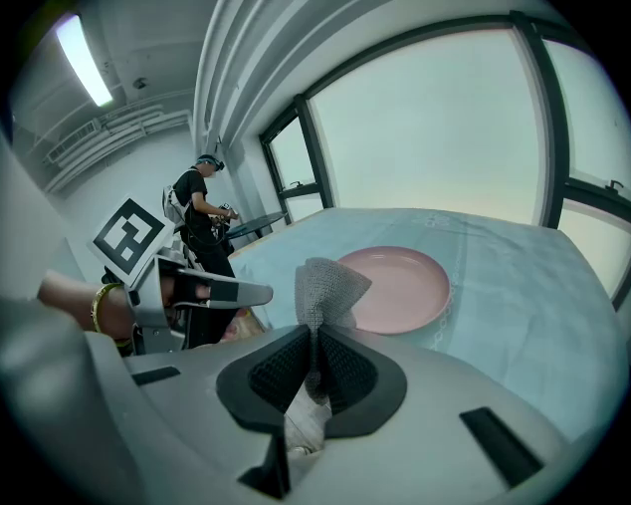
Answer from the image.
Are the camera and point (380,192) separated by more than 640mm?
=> yep
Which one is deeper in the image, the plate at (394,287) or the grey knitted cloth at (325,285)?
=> plate
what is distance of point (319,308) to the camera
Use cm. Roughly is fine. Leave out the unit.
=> 11
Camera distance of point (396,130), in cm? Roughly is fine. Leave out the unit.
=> 72
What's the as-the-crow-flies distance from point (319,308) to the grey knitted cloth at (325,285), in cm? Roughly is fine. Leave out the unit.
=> 2
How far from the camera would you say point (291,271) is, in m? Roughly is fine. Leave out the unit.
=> 0.45
